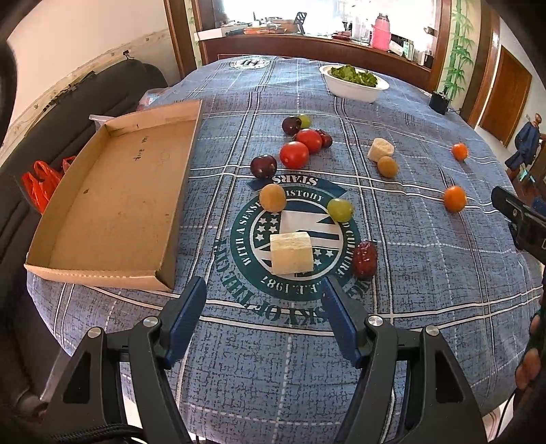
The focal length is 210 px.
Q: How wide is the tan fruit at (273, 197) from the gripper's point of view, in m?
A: 0.025 m.
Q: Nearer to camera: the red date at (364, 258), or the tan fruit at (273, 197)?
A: The red date.
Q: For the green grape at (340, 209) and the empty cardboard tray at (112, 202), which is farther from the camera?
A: The empty cardboard tray.
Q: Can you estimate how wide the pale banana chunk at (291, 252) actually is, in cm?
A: 3.1 cm.
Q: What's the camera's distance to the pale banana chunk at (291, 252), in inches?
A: 6.0 in.
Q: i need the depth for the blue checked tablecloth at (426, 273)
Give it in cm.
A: 15.3 cm.
